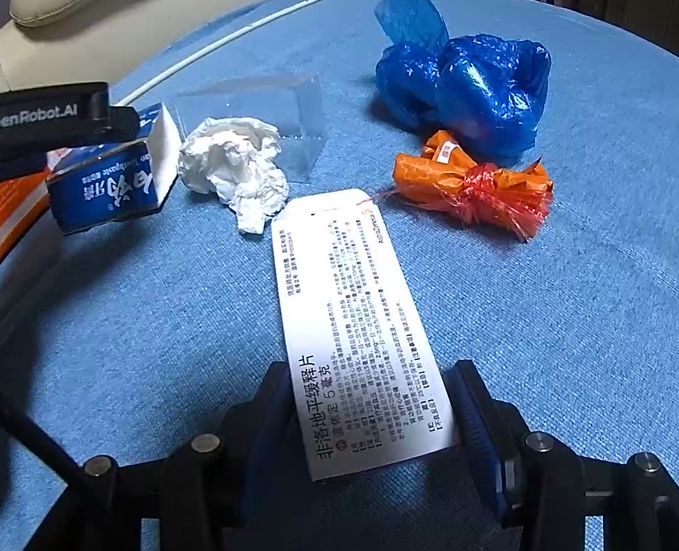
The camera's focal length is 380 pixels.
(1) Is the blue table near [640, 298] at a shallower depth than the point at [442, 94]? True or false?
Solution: True
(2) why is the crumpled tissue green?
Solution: it isn't green, the crumpled tissue is white.
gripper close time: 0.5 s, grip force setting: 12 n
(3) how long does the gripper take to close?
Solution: 0.5 s
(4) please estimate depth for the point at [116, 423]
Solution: Roughly 133 millimetres
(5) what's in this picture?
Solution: a black robot gripper is positioned around a flat white medicine package on a blue cloth surface, with some crumpled packaging and bags nearby.
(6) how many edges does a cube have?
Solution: a cube has 12 edges.
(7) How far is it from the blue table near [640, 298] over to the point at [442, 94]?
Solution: Roughly 134 millimetres
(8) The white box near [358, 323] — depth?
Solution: Roughly 134 millimetres
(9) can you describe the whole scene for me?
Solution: a blue fabric-covered surface holds a white package printed with chinese text, with black gripper jaws on either side of it. behind it are a crumpled white tissue, a clear plastic container, a blue and white box, a knotted blue plastic bag and a crumpled orange wrapper. a white cable runs along the back and something cream coloured is in the top left corner.
